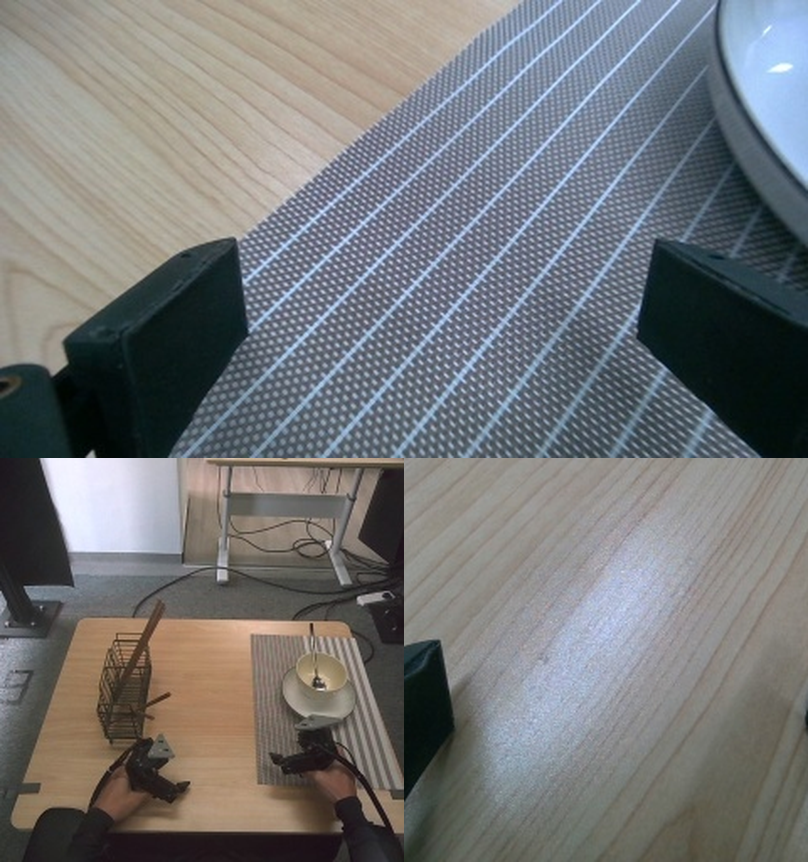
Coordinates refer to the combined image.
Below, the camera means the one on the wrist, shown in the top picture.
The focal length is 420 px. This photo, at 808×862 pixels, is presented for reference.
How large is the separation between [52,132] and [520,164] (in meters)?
0.173

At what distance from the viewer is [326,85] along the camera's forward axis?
0.160 metres

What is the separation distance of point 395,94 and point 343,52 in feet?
0.106

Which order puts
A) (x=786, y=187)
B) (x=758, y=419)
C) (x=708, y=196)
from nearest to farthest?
(x=758, y=419) → (x=786, y=187) → (x=708, y=196)

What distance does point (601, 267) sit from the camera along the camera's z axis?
12.0cm

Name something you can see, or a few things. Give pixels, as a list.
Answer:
- saucer (761,105)

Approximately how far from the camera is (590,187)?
0.437 ft

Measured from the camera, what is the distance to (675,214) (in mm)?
128

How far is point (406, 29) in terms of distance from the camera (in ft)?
0.568

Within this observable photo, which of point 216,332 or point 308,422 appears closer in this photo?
point 216,332

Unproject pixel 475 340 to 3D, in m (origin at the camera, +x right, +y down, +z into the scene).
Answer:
(0.020, 0.030, 0.112)

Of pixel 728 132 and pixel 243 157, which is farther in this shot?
pixel 243 157

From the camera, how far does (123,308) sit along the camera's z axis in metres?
0.061

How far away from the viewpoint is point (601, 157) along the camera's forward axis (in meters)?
0.139

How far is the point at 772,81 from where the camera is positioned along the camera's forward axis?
0.458 feet

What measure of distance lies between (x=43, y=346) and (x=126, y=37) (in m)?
0.133

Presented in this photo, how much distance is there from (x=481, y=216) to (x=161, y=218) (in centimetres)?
10.4

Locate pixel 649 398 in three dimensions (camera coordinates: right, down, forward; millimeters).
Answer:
(62, 43, 104)
